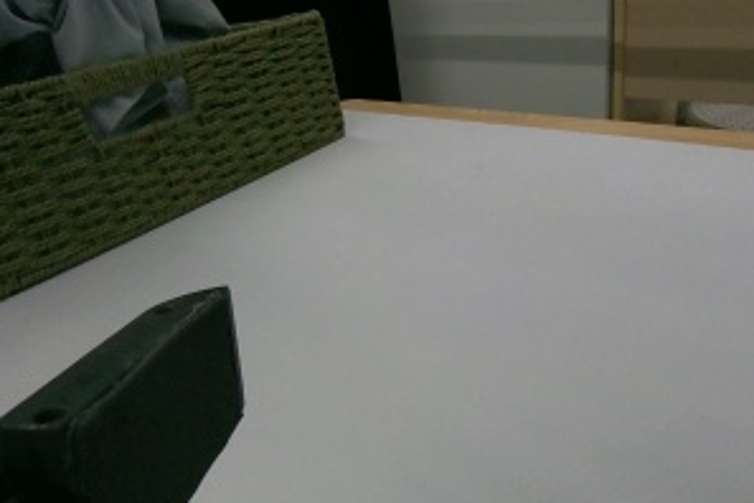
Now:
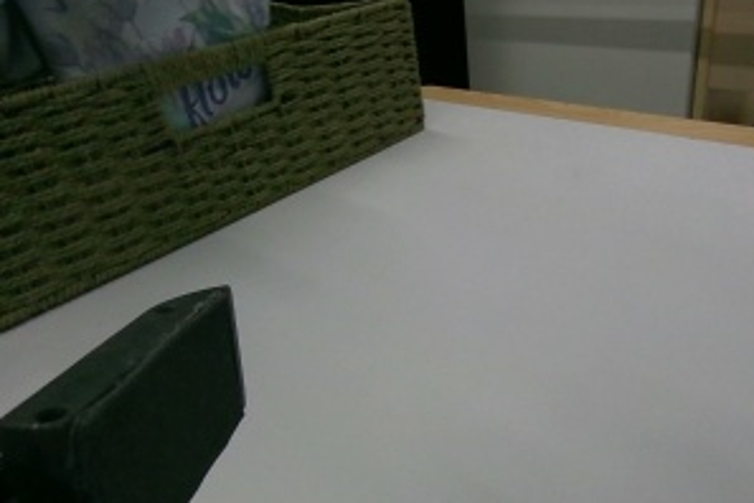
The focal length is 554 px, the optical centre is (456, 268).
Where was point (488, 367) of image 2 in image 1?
[392, 325]
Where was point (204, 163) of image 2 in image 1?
[127, 169]
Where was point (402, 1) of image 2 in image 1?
[315, 17]
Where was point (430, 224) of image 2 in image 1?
[346, 216]
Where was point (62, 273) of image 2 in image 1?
out of view
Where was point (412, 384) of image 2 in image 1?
[323, 345]
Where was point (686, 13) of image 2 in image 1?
[599, 30]
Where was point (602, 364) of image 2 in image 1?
[490, 315]
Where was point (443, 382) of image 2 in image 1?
[351, 340]
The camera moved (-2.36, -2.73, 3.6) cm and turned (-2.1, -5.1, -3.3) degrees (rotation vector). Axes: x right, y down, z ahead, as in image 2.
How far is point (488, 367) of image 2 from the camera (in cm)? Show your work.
In image 1: (392, 325)
Lens distortion: small
With the camera's turn undone = (392, 325) rotated by (2.1, 5.1, 3.3) degrees = (439, 302)
Parallax in y = 302 − 367 = -65 px
Pixels from centre = 302 − 268 = 34 px
Depth = (focal length × move down − pixels from centre × move ahead) / parallax = (554 × (-2.73) − 34 × 3.6) / (-65) = (-1512.42 − 122.4) / (-65) = -1634.82 / (-65) = 25.2 cm
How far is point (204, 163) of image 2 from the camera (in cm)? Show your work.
In image 1: (127, 169)
Lens distortion: small
With the camera's turn undone = (127, 169) rotated by (2.1, 5.1, 3.3) degrees = (195, 136)
Parallax in y = 136 − 163 = -27 px
Pixels from centre = 136 − 268 = -132 px
Depth = (focal length × move down − pixels from centre × move ahead) / parallax = (554 × (-2.73) − (-132) × 3.6) / (-27) = (-1512.42 − (-475.2)) / (-27) = -1037.22 / (-27) = 38.4 cm
